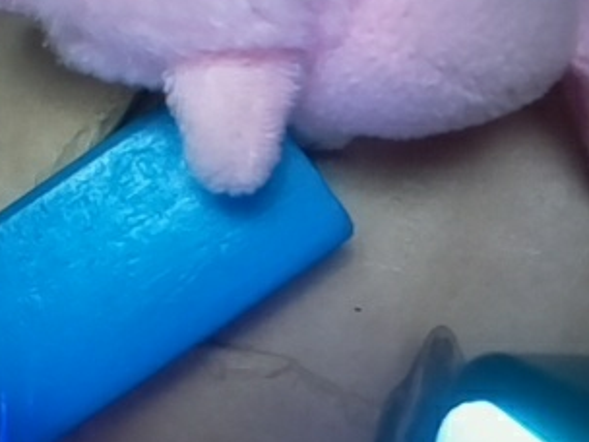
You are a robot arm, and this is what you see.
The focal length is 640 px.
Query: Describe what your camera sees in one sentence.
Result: A fuzzy pink plush toy rests partly over a shiny blue block on a beige surface, with a dark object showing a bright glare in the lower right corner.
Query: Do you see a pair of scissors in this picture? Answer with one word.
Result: No
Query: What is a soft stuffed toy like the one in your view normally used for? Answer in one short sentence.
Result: It is normally used for cuddling and play.
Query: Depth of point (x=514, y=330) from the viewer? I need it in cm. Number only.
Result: 9.8
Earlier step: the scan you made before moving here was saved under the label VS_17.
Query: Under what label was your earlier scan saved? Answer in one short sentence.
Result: The earlier scan was saved under the label VS_17.
